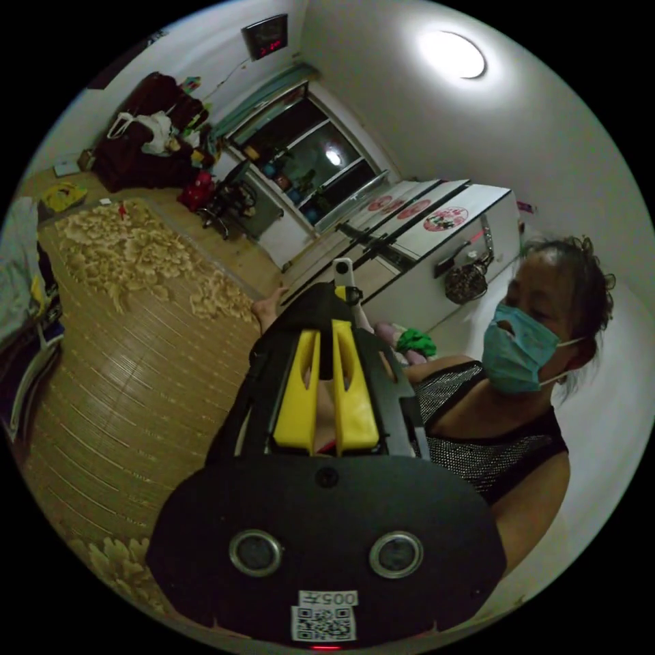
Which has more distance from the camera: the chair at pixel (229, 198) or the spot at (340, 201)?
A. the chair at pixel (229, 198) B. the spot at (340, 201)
B

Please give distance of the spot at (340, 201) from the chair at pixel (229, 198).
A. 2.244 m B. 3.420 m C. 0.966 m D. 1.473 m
A

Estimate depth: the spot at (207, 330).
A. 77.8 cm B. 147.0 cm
A

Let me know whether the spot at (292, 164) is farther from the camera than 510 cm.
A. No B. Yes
A

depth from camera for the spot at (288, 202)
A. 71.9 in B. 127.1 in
B

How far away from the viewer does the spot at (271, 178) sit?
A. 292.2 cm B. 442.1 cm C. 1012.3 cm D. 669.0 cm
A

